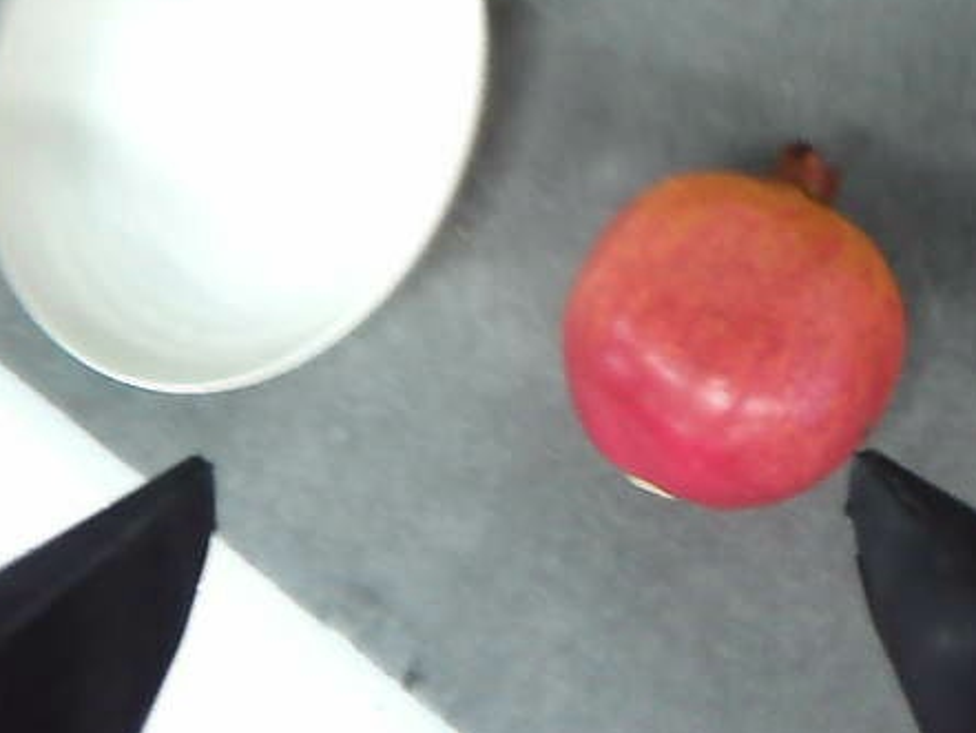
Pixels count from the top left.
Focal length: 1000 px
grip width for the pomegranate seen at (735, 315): 75 mm.
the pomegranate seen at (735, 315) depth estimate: 207 mm.
